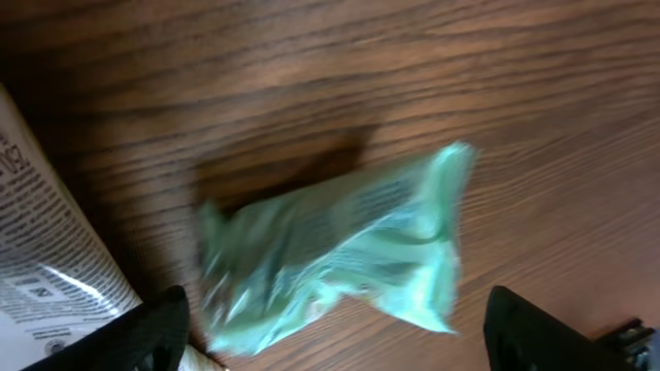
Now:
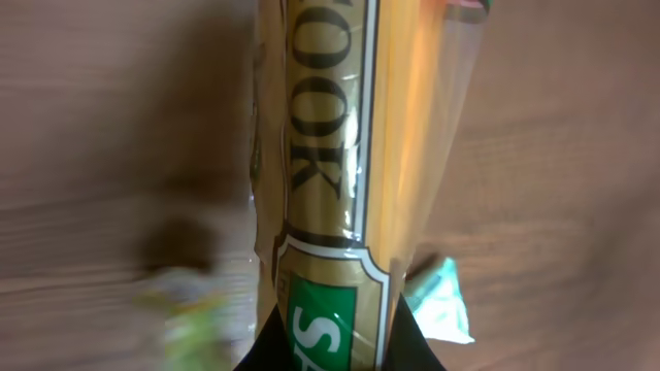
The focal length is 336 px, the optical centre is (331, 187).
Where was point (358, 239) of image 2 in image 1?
moved
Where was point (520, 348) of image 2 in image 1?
[535, 233]
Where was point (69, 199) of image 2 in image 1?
out of view
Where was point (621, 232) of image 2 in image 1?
out of view
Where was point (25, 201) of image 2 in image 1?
out of view
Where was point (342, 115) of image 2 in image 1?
moved
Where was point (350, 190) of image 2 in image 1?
moved
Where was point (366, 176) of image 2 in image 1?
moved
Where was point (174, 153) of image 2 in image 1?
out of view
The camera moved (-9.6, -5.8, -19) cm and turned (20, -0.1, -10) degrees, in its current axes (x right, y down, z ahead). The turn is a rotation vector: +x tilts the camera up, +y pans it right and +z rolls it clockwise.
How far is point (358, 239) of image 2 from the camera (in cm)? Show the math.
Match in image 1: it moved, so can't triangulate
Estimated depth ≈ 5.6 cm
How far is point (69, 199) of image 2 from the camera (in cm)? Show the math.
Match in image 1: out of view, so can't triangulate
Estimated depth ≈ 23.2 cm
